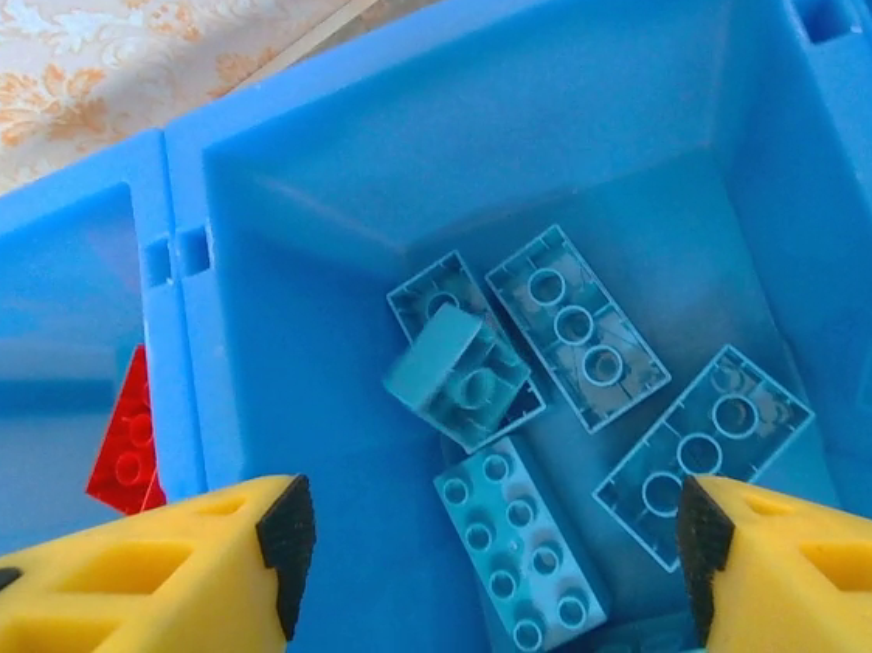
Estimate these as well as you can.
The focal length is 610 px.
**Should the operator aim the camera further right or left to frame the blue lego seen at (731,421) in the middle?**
right

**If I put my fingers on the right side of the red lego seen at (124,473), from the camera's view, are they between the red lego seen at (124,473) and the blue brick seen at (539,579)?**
yes

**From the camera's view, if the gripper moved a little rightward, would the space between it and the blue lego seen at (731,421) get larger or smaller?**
smaller

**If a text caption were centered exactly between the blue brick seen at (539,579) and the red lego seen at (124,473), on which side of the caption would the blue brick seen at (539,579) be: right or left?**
right

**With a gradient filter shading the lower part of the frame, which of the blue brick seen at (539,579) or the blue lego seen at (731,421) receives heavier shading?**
the blue brick

